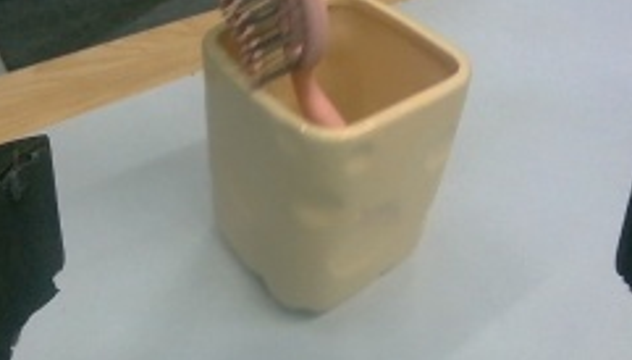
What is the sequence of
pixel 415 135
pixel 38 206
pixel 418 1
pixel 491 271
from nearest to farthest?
pixel 38 206 → pixel 415 135 → pixel 491 271 → pixel 418 1

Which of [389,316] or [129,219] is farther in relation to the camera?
[129,219]

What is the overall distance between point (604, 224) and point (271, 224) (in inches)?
7.60

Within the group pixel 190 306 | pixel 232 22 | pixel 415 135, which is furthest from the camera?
pixel 190 306

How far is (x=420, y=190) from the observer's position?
0.235 m

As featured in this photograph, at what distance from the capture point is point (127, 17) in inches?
61.33

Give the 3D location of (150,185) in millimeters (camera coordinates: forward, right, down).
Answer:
(306, -90, 3)

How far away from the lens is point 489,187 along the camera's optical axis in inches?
12.85

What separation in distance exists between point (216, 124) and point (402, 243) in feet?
0.325

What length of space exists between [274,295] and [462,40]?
0.264m

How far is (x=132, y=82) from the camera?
397 millimetres

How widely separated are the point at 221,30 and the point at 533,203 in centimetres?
20.1

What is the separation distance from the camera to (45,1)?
5.210 ft

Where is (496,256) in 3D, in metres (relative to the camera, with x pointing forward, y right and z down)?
(0.293, 0.090, 0.037)

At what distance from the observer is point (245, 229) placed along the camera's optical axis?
0.248m

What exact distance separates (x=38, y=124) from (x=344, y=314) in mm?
236

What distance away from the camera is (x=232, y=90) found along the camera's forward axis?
0.661ft

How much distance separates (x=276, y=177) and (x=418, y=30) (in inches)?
3.31

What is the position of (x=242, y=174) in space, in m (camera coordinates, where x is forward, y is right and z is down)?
(0.224, -0.029, -0.002)

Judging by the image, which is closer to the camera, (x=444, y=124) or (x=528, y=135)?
(x=444, y=124)

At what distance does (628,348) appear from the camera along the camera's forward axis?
0.264 metres

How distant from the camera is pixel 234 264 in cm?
27.6

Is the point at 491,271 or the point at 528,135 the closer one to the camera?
the point at 491,271
